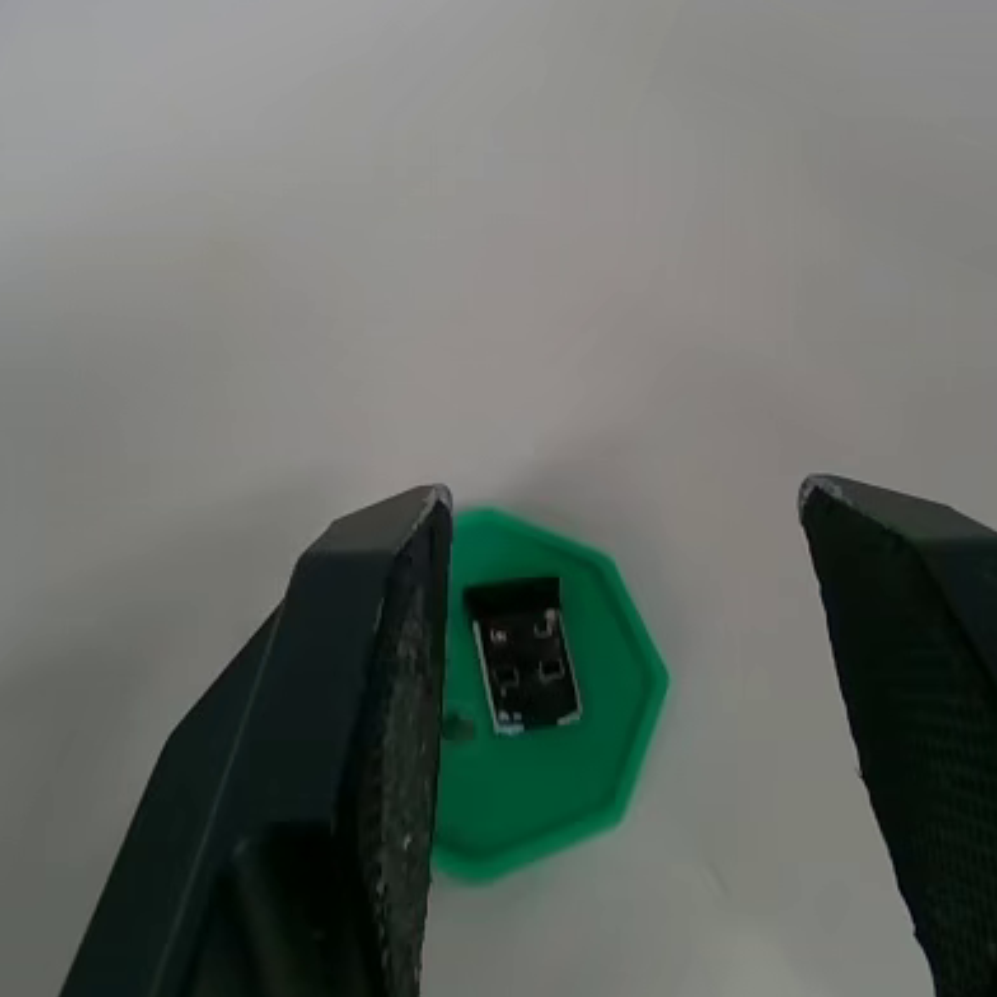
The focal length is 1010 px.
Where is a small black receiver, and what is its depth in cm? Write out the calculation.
Position in the image: (522, 657)
Opposite edges: (510, 580), (536, 728)
Apparent size = √((536 − 510)² + (728 − 580)²) = 150 px
Actual size ≈ 2.0 cm
Depth = focal length × actual size / apparent size = 1010 × 2.0 / 150 = 13.5 cm
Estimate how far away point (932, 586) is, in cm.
7.1
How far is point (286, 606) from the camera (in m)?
0.071
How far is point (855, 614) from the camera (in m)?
0.088
